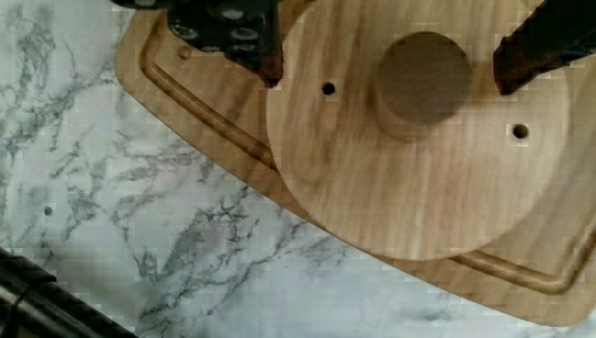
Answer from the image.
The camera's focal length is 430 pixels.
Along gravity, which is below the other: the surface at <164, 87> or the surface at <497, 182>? the surface at <164, 87>
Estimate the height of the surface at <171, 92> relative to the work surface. approximately 0.7 in
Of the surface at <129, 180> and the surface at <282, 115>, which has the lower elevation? the surface at <129, 180>
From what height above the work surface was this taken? approximately 10.1 in
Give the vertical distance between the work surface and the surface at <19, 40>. approximately 0.0 in
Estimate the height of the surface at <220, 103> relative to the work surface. approximately 0.7 in
